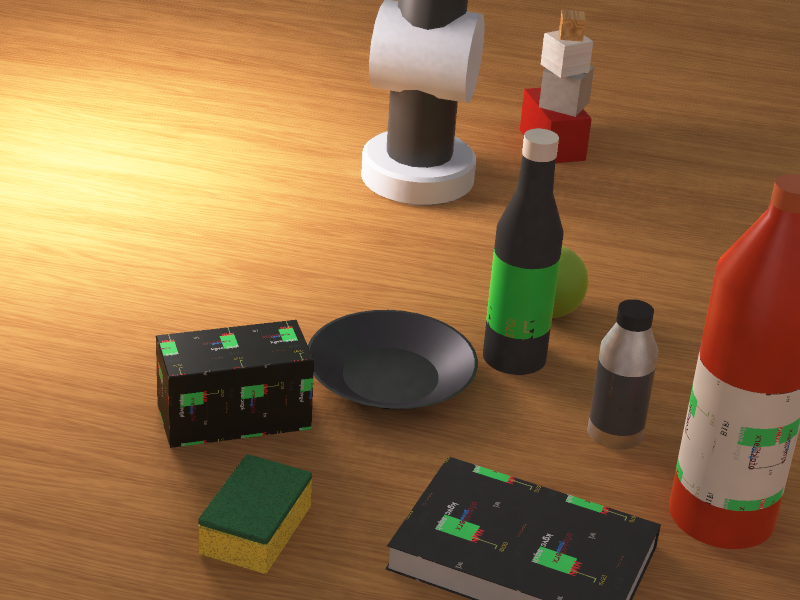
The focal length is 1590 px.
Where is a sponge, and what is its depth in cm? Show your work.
Location: (255, 513)
Opposite edges: (220, 490), (290, 536)
Span in pixels = √((290 - 220)² + (536 - 490)²) = 84 px
Actual span ≈ 6.5 cm
Distance from the camera = focal length × actual span / span in pixels = 1590 × 6.5 / 84 = 123.0 cm
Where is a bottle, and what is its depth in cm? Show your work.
Location: (525, 264)
Opposite edges: (494, 247), (560, 256)
Span in pixels = √((560 - 494)² + (256 - 247)²) = 67 px
Actual span ≈ 5.9 cm
Distance from the camera = focal length × actual span / span in pixels = 1590 × 5.9 / 67 = 140.0 cm
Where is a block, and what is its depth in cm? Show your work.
Location: (566, 55)
Opposite edges: (542, 52), (590, 58)
Span in pixels = √((590 - 542)² + (58 - 52)²) = 48 px
Actual span ≈ 5.4 cm
Distance from the camera = focal length × actual span / span in pixels = 1590 × 5.4 / 48 = 178.9 cm
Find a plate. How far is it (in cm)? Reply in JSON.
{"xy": [392, 359], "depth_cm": 146.8}
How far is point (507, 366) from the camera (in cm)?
146.3
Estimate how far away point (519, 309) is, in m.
1.427
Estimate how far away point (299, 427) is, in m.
1.372
